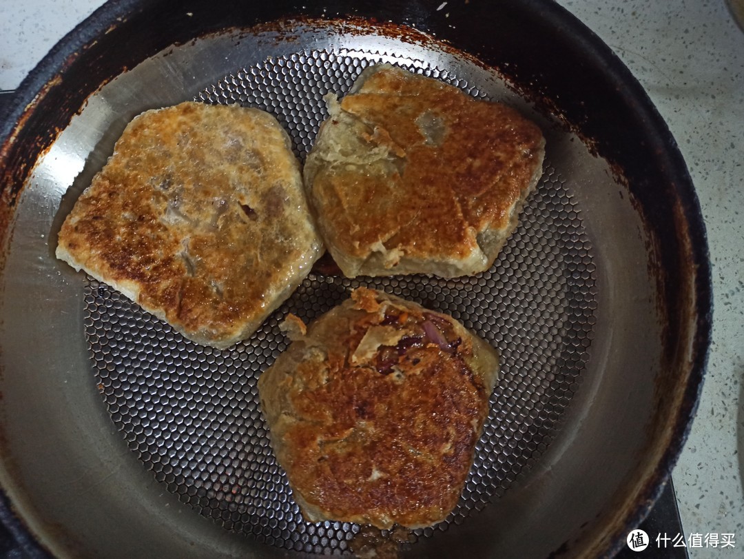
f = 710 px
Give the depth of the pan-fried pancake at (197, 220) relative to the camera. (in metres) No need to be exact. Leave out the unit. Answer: 0.30
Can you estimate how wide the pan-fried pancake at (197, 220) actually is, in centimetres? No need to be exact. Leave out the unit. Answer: 10
